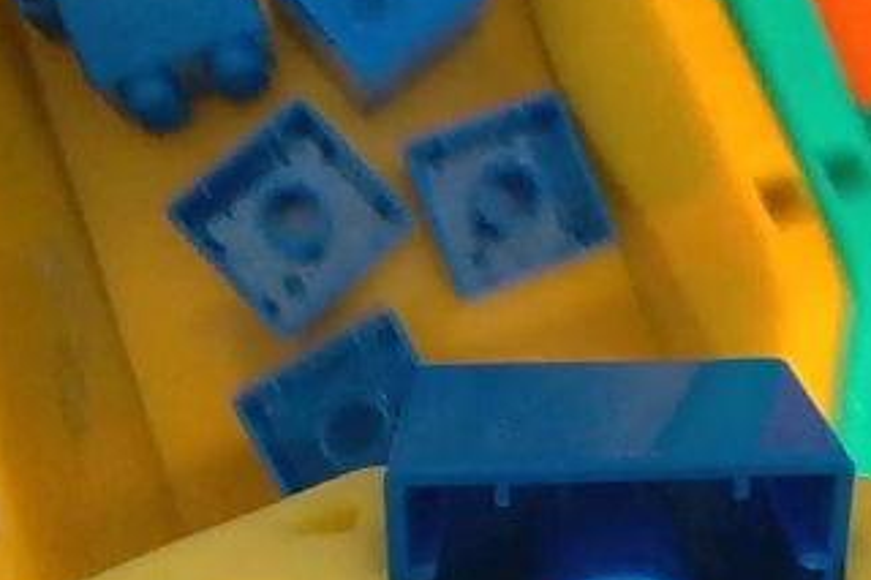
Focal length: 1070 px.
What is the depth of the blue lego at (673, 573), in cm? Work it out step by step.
Physical size ≈ 3.0 cm
Opposite edges: (390, 573), (842, 573)
Size in the image = 842 - 390 = 452 px
Depth = focal length · physical size / size in the image = 1070 · 3.0 / 452 = 7.1 cm
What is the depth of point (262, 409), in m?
0.186
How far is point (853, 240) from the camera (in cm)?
15.5
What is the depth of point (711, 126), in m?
0.157
